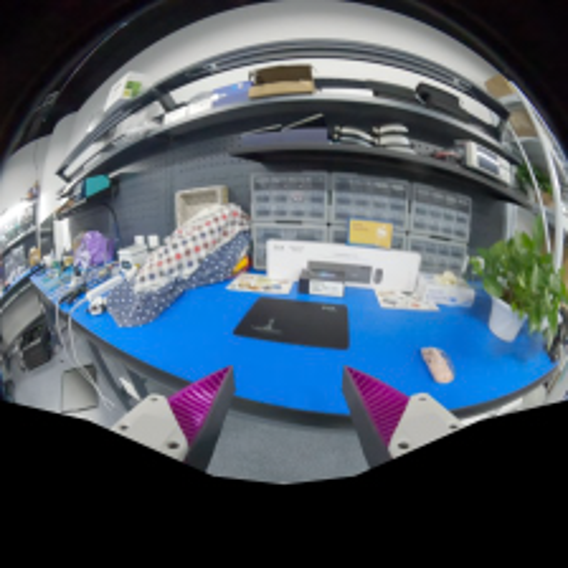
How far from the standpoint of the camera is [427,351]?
38.8cm

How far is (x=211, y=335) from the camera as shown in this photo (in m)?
0.480

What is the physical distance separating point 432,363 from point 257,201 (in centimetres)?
75.2

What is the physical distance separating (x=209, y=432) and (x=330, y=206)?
0.755 meters

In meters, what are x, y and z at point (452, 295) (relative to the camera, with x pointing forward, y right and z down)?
(0.587, 0.567, 0.041)

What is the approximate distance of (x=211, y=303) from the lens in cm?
64.1

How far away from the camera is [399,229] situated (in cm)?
69.7

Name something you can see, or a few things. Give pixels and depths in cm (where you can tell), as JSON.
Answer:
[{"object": "blue table", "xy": [204, 351], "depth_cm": 42.8}, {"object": "green plant", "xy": [531, 275]}]

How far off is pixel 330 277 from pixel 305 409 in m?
0.456

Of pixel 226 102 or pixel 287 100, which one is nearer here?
pixel 287 100

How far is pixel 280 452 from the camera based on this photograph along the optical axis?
87.6cm

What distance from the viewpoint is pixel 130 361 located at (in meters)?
0.392

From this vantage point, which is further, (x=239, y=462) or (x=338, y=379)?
(x=239, y=462)

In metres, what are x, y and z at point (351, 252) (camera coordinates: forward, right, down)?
(0.707, 0.220, -0.102)

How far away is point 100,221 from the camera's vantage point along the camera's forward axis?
1.278m

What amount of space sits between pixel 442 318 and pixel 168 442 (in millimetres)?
694

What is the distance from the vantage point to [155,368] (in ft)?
1.200

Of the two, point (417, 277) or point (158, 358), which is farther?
point (417, 277)
